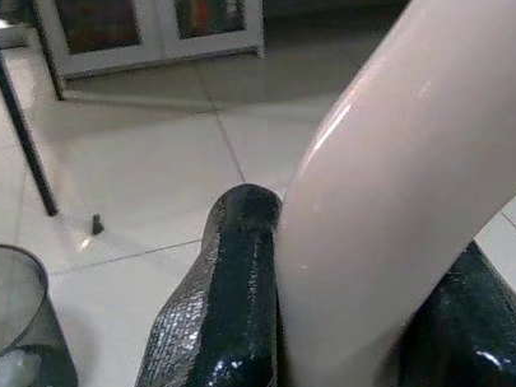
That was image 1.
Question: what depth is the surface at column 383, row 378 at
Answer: Approx. 7.1cm.

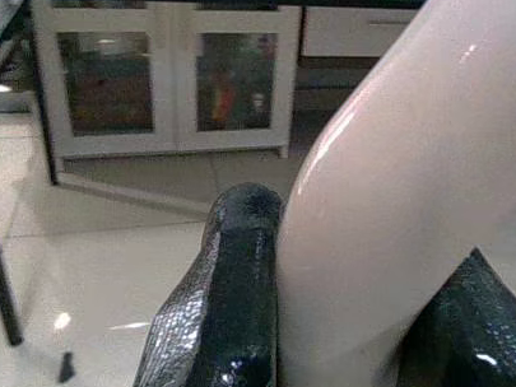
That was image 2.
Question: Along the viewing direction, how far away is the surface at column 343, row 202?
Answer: Approx. 5.9cm.

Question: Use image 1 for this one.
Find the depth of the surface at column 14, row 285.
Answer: Approx. 83.4cm.

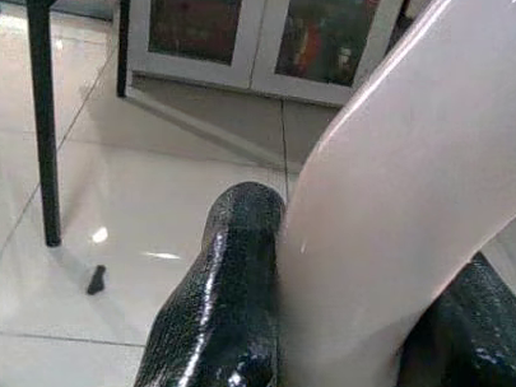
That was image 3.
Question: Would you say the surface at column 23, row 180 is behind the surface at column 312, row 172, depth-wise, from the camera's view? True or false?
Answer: True.

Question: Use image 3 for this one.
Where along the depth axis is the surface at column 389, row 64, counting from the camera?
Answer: Approx. 6.2cm.

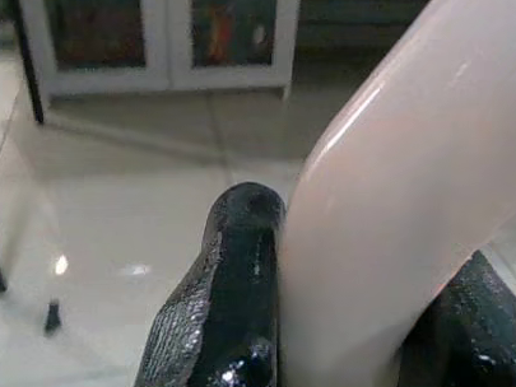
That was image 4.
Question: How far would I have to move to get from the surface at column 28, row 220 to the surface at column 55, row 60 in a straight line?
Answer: Approx. 42.8cm.

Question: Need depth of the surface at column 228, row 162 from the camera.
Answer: Approx. 118.9cm.

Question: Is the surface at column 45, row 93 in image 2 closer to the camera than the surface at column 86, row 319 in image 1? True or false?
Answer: False.

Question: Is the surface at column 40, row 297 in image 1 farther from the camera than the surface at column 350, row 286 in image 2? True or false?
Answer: True.

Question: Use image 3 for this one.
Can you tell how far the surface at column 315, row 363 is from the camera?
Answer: Approx. 6.9cm.

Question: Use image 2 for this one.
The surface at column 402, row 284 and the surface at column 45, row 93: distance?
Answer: Approx. 135.7cm.

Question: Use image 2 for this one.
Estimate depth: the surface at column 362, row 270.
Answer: Approx. 6.1cm.

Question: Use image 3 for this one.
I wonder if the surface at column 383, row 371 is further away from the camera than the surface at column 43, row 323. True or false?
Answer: False.

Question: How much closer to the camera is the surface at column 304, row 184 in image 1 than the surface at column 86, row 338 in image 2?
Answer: 92.3cm.

